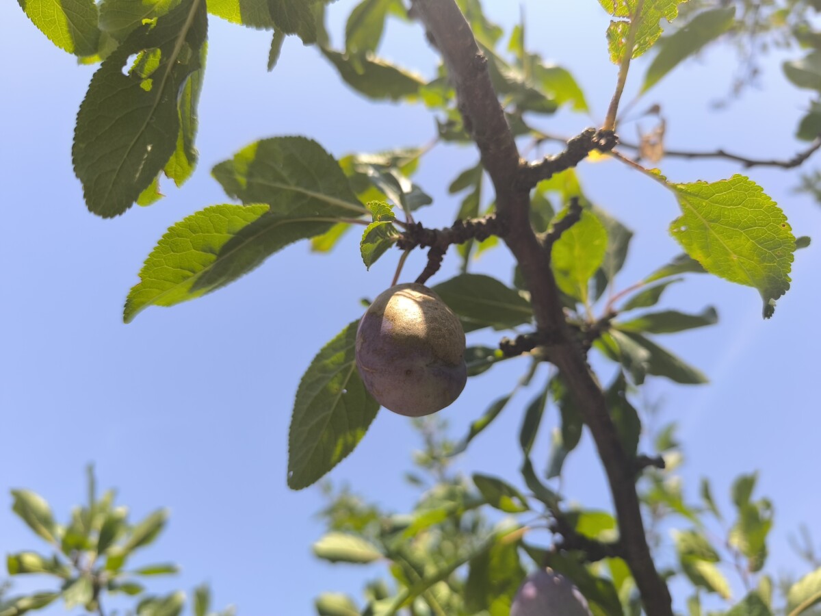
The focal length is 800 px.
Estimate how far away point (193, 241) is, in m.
0.265
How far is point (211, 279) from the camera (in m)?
0.273
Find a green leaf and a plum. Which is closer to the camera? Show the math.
Green leaf: at (328, 411), depth ≈ 29.0 cm
Plum: at (411, 350), depth ≈ 23.5 cm
Compare the depths: 23.5 < 29.0
Closer to the camera: plum
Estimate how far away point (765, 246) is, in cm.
25.2
